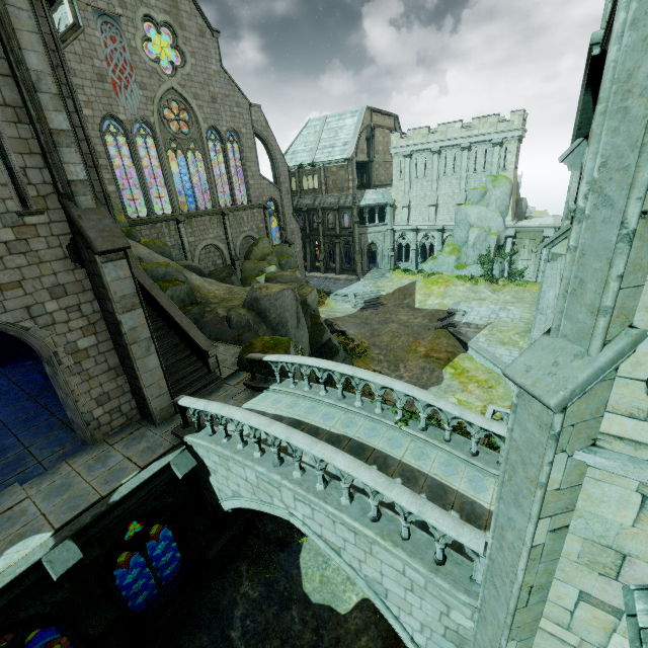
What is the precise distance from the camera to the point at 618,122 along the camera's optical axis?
2504 mm

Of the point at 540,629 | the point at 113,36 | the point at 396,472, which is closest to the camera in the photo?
the point at 540,629

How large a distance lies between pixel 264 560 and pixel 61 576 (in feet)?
22.2

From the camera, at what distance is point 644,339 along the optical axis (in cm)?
287

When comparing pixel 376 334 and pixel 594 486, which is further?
pixel 376 334

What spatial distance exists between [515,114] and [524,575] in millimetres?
40317

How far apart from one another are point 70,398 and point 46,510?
3018 mm

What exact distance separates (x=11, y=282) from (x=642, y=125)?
12.0 meters

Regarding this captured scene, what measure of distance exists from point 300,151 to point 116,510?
46827 millimetres

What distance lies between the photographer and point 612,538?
3.72m

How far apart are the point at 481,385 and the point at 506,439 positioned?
19.4 m

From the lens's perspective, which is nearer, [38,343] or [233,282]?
[38,343]

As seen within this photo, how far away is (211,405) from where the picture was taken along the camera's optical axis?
29.9ft

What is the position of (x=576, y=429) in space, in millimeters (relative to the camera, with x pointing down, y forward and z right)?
(1081, 3311, 2581)

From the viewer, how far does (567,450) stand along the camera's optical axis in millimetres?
3402

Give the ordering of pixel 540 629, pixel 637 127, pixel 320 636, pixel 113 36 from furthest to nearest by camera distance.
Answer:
1. pixel 113 36
2. pixel 320 636
3. pixel 540 629
4. pixel 637 127

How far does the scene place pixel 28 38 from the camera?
7594mm

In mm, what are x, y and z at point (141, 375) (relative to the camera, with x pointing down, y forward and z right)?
(1655, 10484, -5914)

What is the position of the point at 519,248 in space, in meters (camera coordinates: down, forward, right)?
(-8.31, 35.69, 21.58)

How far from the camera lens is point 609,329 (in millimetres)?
2887

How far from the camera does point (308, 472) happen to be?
311 inches

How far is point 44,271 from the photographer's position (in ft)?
29.1

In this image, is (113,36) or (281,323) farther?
(113,36)
